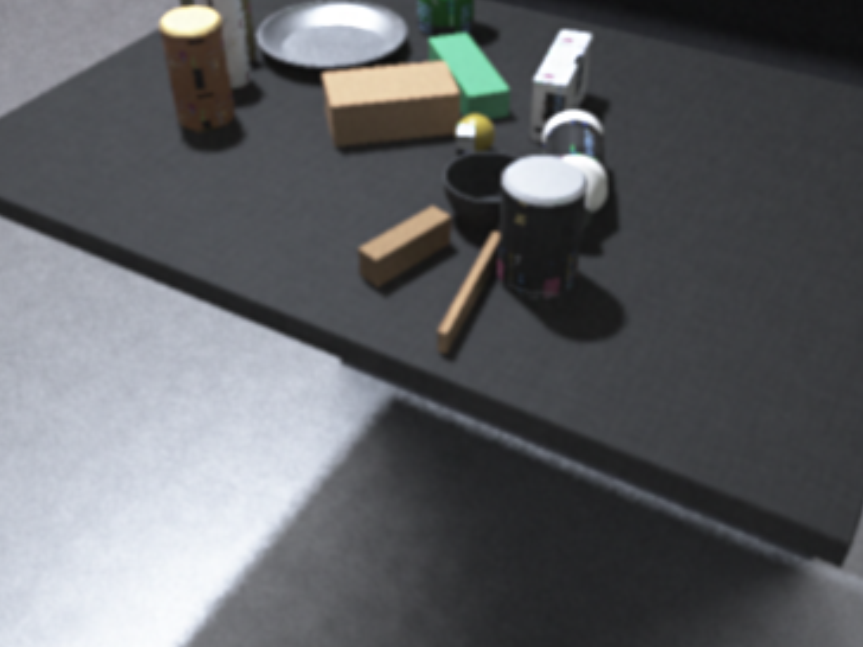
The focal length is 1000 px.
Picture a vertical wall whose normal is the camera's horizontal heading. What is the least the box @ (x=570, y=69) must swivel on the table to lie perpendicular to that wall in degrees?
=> 19
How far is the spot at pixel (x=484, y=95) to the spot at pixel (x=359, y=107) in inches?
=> 5.9
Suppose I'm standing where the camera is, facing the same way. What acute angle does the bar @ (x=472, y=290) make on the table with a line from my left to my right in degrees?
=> 69
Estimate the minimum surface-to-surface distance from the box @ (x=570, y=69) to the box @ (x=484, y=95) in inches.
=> 1.4
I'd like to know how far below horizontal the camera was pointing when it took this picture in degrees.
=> 42
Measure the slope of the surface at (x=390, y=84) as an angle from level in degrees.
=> 0
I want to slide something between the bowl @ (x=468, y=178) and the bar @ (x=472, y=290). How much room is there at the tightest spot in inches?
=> 0.8
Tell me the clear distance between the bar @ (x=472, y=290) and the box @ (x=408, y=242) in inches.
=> 1.7
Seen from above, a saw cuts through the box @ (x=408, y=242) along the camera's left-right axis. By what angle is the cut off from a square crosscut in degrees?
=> 45
